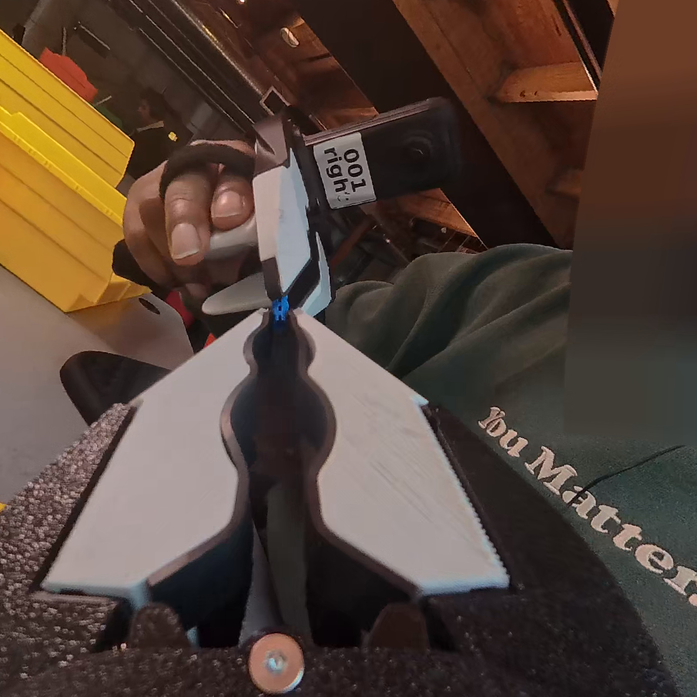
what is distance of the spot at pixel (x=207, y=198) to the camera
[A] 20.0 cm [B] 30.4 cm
A
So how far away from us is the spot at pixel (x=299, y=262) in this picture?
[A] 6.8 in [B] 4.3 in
A
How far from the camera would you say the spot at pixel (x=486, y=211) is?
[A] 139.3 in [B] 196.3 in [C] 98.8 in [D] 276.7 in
B
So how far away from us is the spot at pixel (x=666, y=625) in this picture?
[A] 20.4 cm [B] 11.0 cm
A
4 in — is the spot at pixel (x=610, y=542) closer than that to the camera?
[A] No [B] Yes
A
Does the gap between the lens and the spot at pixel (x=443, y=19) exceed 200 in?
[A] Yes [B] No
B
